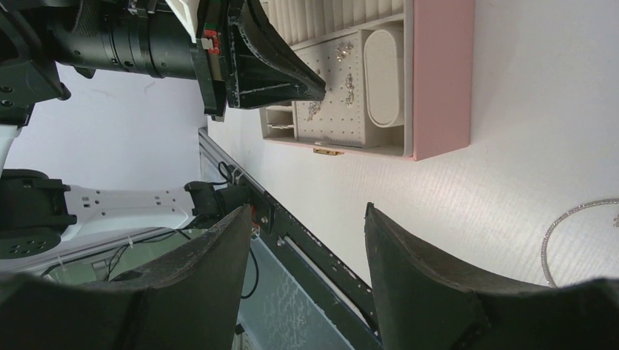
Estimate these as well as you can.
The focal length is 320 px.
**What's the camera's distance to the surface at [261, 251]? Use cm. Round it. Don't use digits.**
Sixty-nine centimetres.

**Which is at less depth: the surface at [607, 52] or the surface at [500, 188]?**
The surface at [607, 52].

**So how much further back is the surface at [300, 254] than the surface at [244, 80], then? Use cm. Round it. Don't use digits.**
Thirty centimetres.

**Could you check if the surface at [167, 146] is closer to the camera than 37 centimetres? True or false?**
False.

